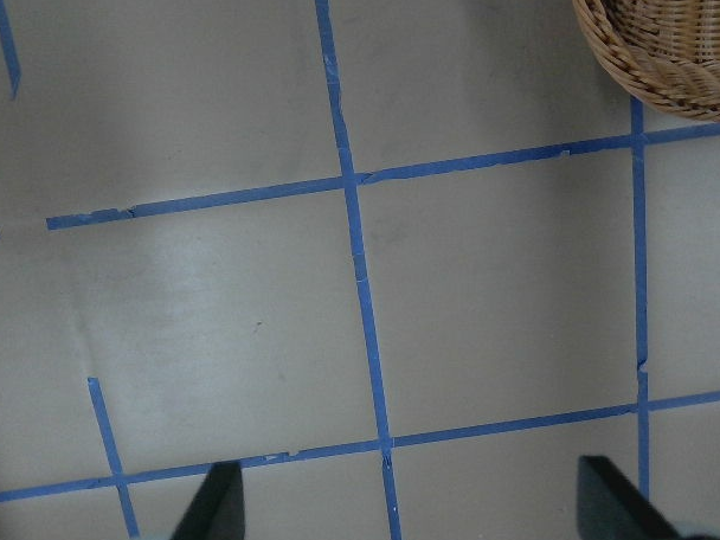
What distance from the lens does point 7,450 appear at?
495 mm

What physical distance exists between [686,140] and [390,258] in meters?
0.259

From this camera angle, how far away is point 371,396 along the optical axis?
489 mm

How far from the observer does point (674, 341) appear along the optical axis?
0.483 metres

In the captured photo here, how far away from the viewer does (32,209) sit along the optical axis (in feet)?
1.467

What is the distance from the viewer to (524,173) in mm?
447

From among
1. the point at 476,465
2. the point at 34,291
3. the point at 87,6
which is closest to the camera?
the point at 87,6

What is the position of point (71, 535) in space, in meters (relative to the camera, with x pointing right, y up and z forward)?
(-0.271, -0.250, 0.516)

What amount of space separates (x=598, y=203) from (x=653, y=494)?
288mm

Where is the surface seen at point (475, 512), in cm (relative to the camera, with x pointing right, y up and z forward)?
(10.9, -22.9, 51.8)

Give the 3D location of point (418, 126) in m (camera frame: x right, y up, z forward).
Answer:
(0.046, 0.114, 0.437)

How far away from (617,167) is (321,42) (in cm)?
25.7

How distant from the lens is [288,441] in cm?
49.8

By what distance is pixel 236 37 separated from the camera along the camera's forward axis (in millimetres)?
420

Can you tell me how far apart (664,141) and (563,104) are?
0.091 metres

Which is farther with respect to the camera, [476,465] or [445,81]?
[476,465]

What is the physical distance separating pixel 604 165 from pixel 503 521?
33.9 cm

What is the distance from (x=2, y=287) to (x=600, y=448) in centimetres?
54.4

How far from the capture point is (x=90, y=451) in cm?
49.7

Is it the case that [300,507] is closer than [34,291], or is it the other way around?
[34,291]

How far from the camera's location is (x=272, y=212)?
0.451 meters

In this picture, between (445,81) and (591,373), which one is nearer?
(445,81)

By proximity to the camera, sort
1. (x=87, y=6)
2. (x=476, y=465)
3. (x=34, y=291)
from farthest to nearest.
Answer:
(x=476, y=465) → (x=34, y=291) → (x=87, y=6)
